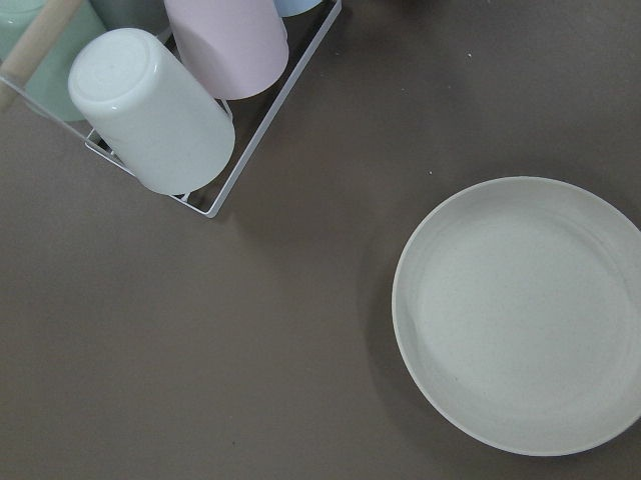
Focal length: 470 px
I want to know how far the point at (572, 419) is from the camera. Use meters. Round it. -> 0.33
From this vantage point, how far off is the point at (577, 232) in meters? Round it. -> 0.36
Is the point at (497, 187) less than 0.3 m from the camera? (yes/no) -> no
Checking: how far is the point at (545, 250) from my camera right now in meters? Round it. -> 0.36
How far back from the lens is the point at (363, 305) in meters? Round it. -> 0.37
